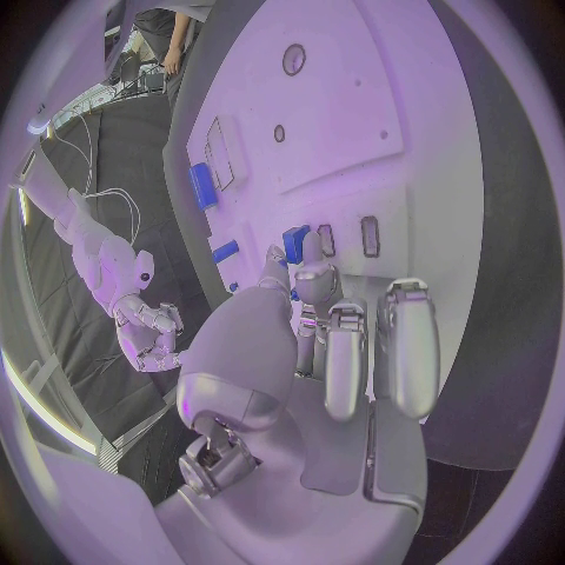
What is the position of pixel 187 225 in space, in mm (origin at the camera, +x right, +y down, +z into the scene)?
(-320, -157, 453)

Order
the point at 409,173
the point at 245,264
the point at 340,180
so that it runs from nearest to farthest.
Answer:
the point at 409,173, the point at 340,180, the point at 245,264

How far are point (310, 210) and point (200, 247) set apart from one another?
1.362 ft

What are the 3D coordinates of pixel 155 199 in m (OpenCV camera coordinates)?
(-0.793, -0.421, 0.734)

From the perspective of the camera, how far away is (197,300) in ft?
3.58

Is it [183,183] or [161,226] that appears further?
[161,226]

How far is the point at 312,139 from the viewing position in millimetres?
97

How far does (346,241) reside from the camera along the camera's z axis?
4.49 inches

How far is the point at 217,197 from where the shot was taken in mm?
234

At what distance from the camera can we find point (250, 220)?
19.9cm

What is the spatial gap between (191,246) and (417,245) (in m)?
0.61

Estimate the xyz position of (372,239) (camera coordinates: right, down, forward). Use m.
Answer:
(0.061, -0.025, 0.099)

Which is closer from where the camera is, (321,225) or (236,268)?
(321,225)

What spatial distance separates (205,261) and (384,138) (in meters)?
0.49

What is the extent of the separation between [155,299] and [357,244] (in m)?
1.15

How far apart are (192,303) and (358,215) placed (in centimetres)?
121.8

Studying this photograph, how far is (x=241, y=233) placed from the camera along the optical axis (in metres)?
0.21

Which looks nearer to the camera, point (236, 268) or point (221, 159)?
point (221, 159)

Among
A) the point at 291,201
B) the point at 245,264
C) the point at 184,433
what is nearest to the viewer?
the point at 291,201

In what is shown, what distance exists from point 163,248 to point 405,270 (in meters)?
1.15

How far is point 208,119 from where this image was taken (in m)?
0.17

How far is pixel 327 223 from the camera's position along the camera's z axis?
4.70 inches

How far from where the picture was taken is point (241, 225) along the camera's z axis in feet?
0.66
